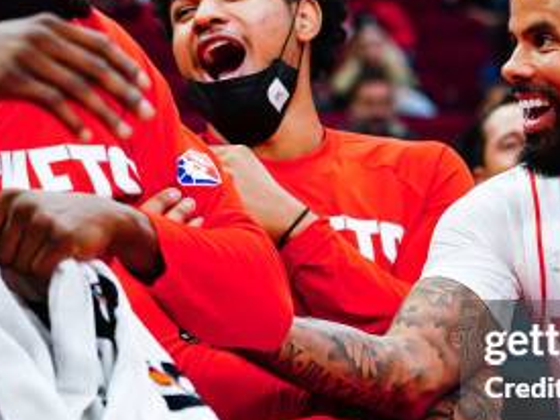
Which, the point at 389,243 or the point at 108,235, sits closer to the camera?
the point at 108,235

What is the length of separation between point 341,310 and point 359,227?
1.05 feet

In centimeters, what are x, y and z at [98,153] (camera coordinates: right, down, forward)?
(-27, -8, 238)

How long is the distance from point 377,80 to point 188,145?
15.7 ft

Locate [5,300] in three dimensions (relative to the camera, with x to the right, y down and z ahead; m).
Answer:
(-0.34, 0.11, 1.98)

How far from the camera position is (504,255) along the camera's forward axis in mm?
2845

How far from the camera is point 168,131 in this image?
8.33 feet

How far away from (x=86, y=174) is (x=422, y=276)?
0.75 meters

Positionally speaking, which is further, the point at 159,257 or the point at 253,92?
the point at 253,92

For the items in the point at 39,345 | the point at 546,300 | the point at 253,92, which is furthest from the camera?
the point at 253,92

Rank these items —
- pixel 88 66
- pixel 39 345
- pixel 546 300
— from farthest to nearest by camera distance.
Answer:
pixel 546 300, pixel 39 345, pixel 88 66

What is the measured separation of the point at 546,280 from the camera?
9.21 feet

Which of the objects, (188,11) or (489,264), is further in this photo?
(188,11)

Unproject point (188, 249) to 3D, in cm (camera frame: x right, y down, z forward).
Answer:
(-13, 5, 221)

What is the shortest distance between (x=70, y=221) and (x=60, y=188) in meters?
0.30

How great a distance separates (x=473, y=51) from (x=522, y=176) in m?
6.84

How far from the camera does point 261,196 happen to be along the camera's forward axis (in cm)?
288

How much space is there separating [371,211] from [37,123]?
3.29ft

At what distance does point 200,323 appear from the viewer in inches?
90.9

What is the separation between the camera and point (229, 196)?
2.50m

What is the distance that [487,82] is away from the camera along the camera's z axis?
8739 mm

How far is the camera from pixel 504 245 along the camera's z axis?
9.35ft

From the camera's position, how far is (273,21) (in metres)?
3.44
